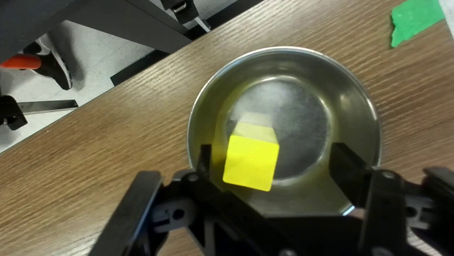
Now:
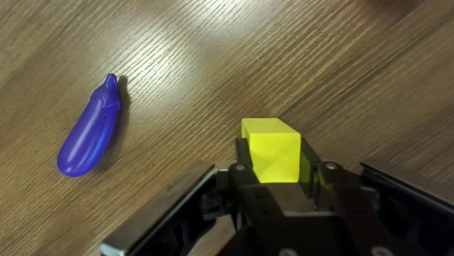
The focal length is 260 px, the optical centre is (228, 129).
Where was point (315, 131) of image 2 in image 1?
out of view
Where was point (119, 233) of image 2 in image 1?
on the gripper
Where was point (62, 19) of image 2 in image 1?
[72, 235]
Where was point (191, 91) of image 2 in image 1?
out of view
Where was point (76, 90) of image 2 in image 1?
out of view
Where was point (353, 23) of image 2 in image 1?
out of view
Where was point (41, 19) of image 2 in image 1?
[54, 229]
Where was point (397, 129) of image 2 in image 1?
out of view
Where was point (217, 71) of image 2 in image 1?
out of view
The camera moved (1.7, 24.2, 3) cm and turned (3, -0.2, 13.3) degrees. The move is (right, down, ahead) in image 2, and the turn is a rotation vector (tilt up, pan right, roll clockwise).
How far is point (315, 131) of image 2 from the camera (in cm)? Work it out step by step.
Match in image 1: out of view, so can't triangulate
Estimated depth ≈ 21.3 cm
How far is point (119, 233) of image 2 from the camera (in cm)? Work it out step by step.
Match in image 1: it moves with the camera, so can't triangulate
Estimated depth ≈ 8.6 cm
